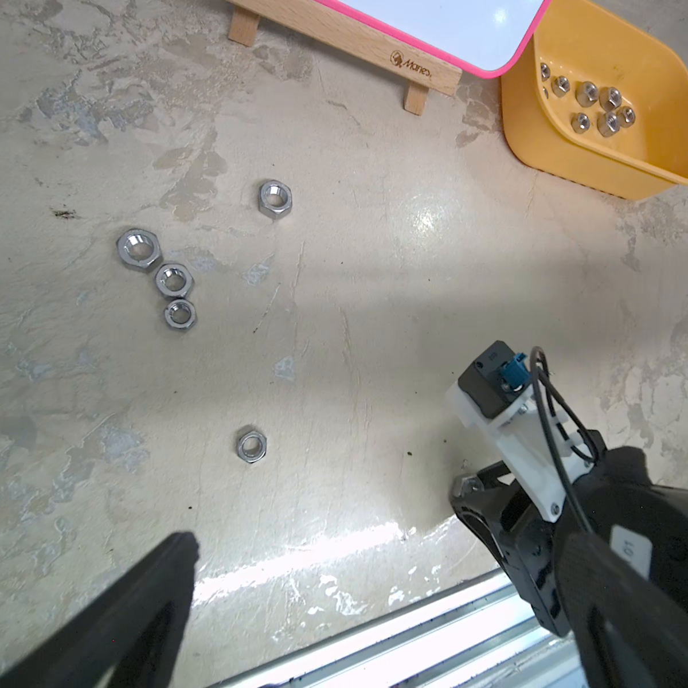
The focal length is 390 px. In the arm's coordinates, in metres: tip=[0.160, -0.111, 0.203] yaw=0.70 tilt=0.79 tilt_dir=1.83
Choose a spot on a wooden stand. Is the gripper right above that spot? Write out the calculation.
Wooden stand: pixel (352, 36)
Where the gripper would land: (277, 472)
Offset right in the picture ≈ 0.028 m
Offset up in the picture ≈ 0.293 m
Picture right, in the arm's axes = (cos(yaw), sin(yaw)) = (cos(0.70), sin(0.70)) = (0.765, 0.644)
Picture up, in the arm's axes = (-sin(yaw), cos(yaw)) = (-0.644, 0.765)
Move = offset right * picture right + offset up * picture up = 0.028 * (0.765, 0.644) + 0.293 * (-0.644, 0.765) = (-0.167, 0.242) m
New position = tip + move = (0.160, -0.111) + (-0.167, 0.242) = (-0.007, 0.131) m
Distance to move = sqrt((-0.167)^2 + 0.242^2) = 0.294 m
Lined up (within 0.02 m)? 0.294 >= 0.02, so no
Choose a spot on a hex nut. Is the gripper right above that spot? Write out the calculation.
Hex nut: pixel (172, 276)
Where the gripper would land: (277, 472)
Offset right in the picture ≈ -0.077 m
Offset up in the picture ≈ 0.121 m
Picture right, in the arm's axes = (cos(yaw), sin(yaw)) = (cos(0.70), sin(0.70)) = (0.765, 0.644)
Picture up, in the arm's axes = (-sin(yaw), cos(yaw)) = (-0.644, 0.765)
Move = offset right * picture right + offset up * picture up = -0.077 * (0.765, 0.644) + 0.121 * (-0.644, 0.765) = (-0.137, 0.043) m
New position = tip + move = (0.160, -0.111) + (-0.137, 0.043) = (0.023, -0.068) m
Distance to move = sqrt((-0.137)^2 + 0.043^2) = 0.144 m
Lined up (within 0.02 m)? 0.144 >= 0.02, so no
